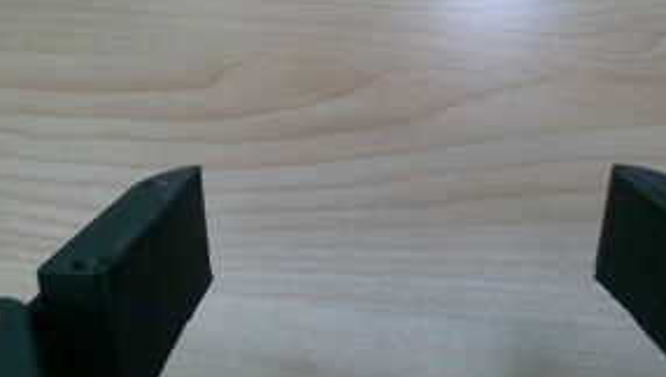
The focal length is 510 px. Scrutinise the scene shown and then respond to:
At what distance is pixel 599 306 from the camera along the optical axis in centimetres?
12.6

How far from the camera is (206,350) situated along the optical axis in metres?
0.133

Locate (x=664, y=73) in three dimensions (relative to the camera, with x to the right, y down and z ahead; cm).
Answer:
(11.2, -3.9, 16.2)

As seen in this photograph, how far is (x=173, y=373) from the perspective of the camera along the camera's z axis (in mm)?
132

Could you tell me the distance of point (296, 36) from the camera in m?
0.193

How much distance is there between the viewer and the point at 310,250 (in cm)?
14.4

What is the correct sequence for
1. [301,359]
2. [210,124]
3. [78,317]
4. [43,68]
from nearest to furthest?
1. [78,317]
2. [301,359]
3. [210,124]
4. [43,68]

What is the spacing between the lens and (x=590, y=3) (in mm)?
184

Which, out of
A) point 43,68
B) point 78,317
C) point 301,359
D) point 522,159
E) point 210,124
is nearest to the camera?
point 78,317

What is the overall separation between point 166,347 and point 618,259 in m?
0.077

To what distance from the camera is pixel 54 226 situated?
0.524 feet

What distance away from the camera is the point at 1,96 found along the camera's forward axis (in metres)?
0.194

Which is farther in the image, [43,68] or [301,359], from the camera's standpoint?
[43,68]

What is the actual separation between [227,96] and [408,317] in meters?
0.100

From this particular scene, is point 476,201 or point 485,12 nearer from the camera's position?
point 476,201

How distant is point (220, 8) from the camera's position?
0.681 feet

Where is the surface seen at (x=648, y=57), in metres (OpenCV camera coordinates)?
(0.110, -0.046, 0.166)

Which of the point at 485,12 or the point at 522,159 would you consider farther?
the point at 485,12

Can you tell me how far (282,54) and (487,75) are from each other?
0.075 meters

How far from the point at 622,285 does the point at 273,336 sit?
84 mm

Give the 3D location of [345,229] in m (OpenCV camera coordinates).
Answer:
(0.004, 0.012, 0.146)

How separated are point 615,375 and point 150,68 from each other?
0.589ft
